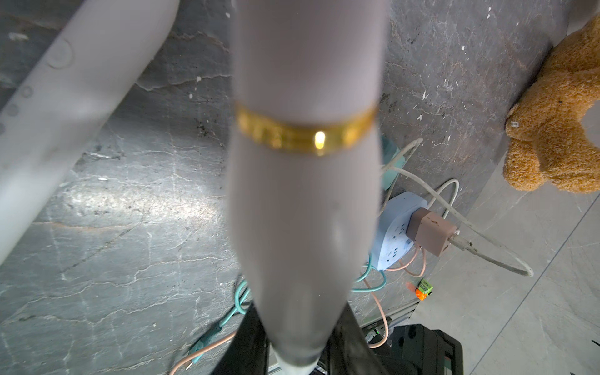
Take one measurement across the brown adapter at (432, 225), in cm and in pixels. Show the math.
True size ≈ 4.3 cm
Edge pixels: (420, 245), (439, 215)
Size in the image = sqrt((439 - 420)^2 + (245 - 215)^2) = 36 px
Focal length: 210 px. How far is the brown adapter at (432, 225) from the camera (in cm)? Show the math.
Depth = focal length * true size / size in the image = 210 * 4.3 / 36 = 25.1 cm
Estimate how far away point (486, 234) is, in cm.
59.6
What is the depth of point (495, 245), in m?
0.582
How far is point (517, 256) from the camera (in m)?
0.545
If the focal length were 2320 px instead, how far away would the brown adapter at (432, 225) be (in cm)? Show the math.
Depth = focal length * true size / size in the image = 2320 * 4.3 / 36 = 277.1 cm
